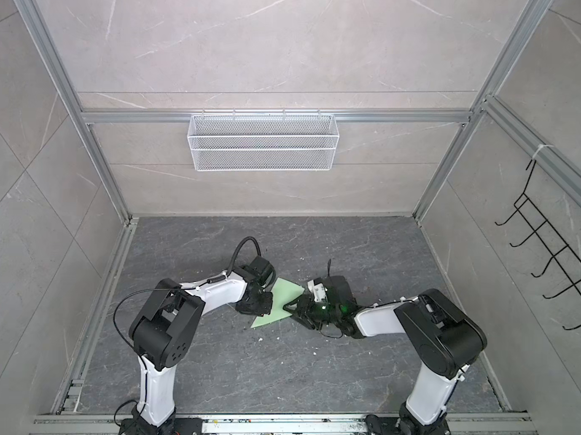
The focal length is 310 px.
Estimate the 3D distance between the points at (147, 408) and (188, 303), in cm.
26.1
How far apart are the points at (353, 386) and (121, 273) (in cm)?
82.1
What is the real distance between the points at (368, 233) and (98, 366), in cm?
100.2
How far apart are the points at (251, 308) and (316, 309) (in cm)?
17.9
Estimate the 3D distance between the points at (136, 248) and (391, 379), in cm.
93.3
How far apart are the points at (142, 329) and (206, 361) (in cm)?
39.4
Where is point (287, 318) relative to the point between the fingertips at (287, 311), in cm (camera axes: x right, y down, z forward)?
0.0, 2.3, 0.2
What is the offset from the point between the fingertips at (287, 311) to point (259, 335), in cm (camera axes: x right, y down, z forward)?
-8.6, 6.7, -2.8
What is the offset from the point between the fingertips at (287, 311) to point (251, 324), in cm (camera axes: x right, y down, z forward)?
-10.9, 3.7, -0.8
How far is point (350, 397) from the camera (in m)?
0.808
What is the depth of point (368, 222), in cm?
122.2
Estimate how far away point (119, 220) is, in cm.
125.2
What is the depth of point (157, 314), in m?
0.529
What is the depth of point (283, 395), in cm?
81.1
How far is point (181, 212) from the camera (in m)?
1.269
